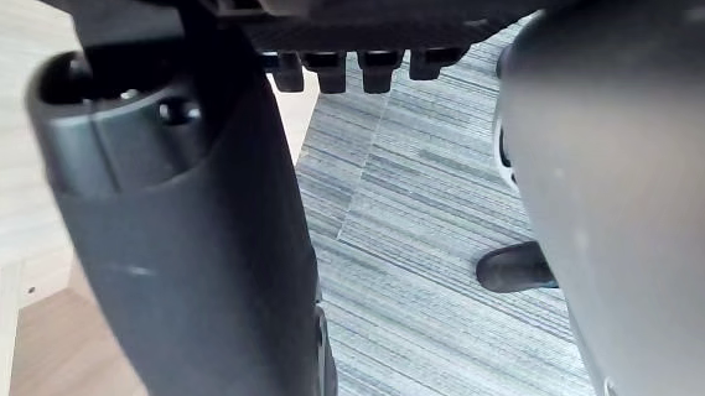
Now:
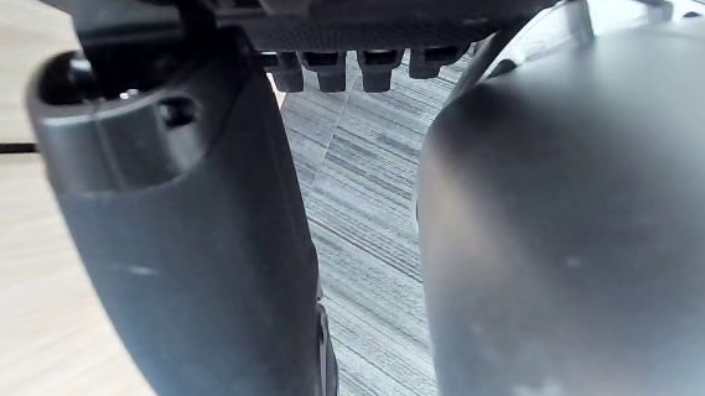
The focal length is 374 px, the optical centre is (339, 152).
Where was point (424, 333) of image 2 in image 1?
[482, 351]
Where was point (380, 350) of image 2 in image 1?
[437, 373]
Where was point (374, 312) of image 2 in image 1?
[427, 334]
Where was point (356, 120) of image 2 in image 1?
[393, 137]
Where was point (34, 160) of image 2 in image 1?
hidden
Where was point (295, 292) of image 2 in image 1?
on the gripper
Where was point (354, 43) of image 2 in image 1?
on the gripper
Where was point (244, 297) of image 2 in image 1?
on the gripper
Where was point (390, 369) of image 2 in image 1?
[449, 390]
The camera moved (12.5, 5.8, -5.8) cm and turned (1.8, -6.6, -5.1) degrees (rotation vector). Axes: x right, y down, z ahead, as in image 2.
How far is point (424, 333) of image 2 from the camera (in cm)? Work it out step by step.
Match in image 1: (482, 351)
Lens distortion: small
Corrected for the turn = (482, 351) rotated by (-1.8, 6.6, 5.1) degrees = (517, 392)
Shift in x = 517 - 424 = 93 px
Pixels from centre = 517 - 339 = 178 px
Depth = (focal length * move right - pixels from centre * move ahead) / shift = (374 * 12.5 - 178 * (-5.8)) / 93 = (4675 - (-1032.4)) / 93 = 5707.4 / 93 = 61.4 cm
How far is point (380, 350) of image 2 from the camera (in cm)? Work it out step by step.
Match in image 1: (437, 373)
Lens distortion: small
Corrected for the turn = (437, 373) rotated by (-1.8, 6.6, 5.1) degrees = (465, 408)
Shift in x = 465 - 380 = 85 px
Pixels from centre = 465 - 339 = 126 px
Depth = (focal length * move right - pixels from centre * move ahead) / shift = (374 * 12.5 - 126 * (-5.8)) / 85 = (4675 - (-730.8)) / 85 = 5405.8 / 85 = 63.6 cm
